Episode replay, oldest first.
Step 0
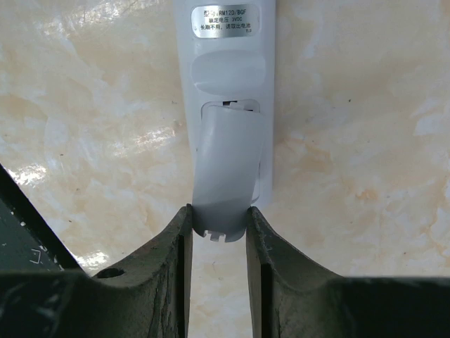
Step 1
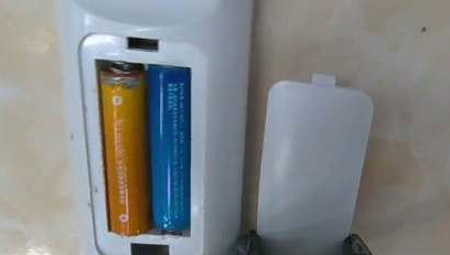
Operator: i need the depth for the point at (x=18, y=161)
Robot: 14.9 centimeters
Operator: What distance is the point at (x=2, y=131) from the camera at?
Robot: 14.7 centimeters
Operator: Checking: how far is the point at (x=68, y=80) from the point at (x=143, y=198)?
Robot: 3.3 centimeters
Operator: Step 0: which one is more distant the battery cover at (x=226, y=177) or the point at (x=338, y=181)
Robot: the point at (x=338, y=181)
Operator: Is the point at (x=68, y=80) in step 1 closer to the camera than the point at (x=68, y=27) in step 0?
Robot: yes
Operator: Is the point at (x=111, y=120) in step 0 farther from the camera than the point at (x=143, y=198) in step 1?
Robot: yes
